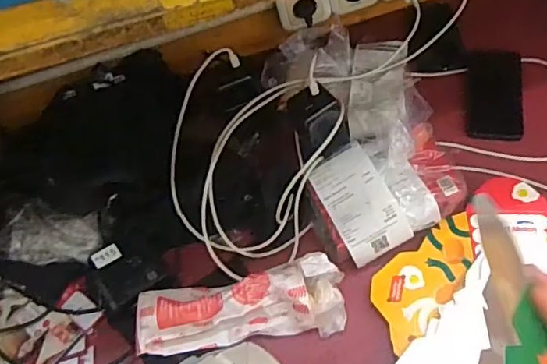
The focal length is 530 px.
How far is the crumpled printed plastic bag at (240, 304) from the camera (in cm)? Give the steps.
Edges: (135, 316), (342, 292)
Real size ~ 23.8 cm
Size in the image = sqrt((342 - 135)**2 + (316 - 292)**2) = 208 px
Distance from the camera = focal length * real size / size in the image = 530 * 23.8 / 208 = 60.6 cm
